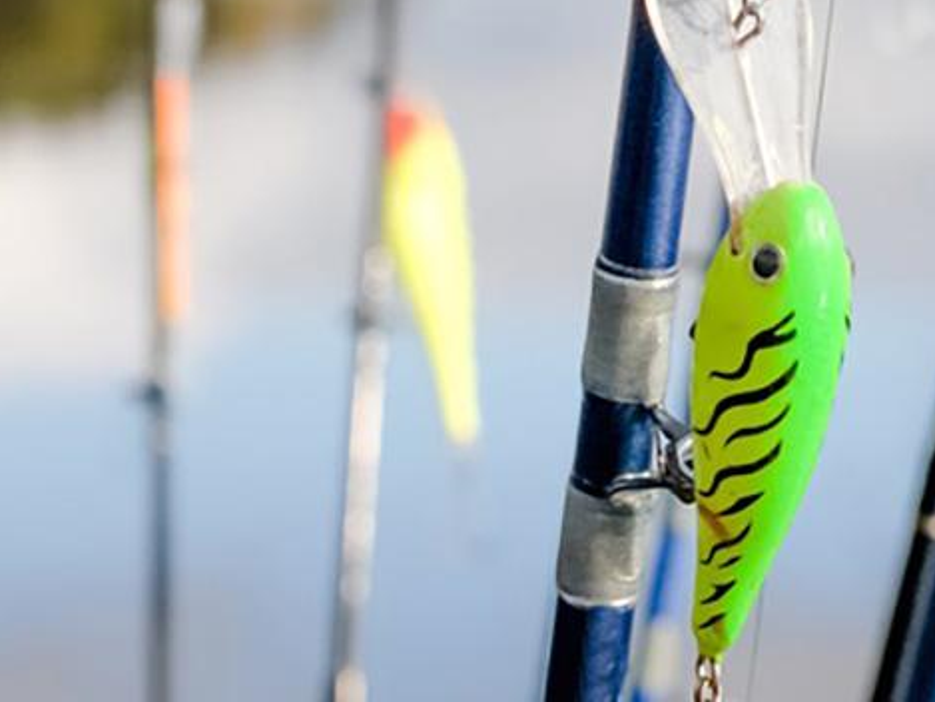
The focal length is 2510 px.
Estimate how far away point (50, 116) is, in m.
0.756
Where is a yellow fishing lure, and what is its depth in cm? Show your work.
Location: (435, 256)
Edges: (403, 100), (463, 443)
Apparent span = √((463 - 403)² + (443 - 100)²) = 348 px
Physical span ≈ 8.7 cm
Depth = focal length · physical span / apparent span = 2510 · 8.7 / 348 = 62.8 cm
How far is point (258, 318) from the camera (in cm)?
72.6
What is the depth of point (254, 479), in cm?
71.4
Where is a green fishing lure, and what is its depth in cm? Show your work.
Location: (764, 391)
Edges: (716, 659), (800, 184)
Apparent span = √((800 - 716)² + (659 - 184)²) = 482 px
Physical span ≈ 6.4 cm
Depth = focal length · physical span / apparent span = 2510 · 6.4 / 482 = 33.3 cm
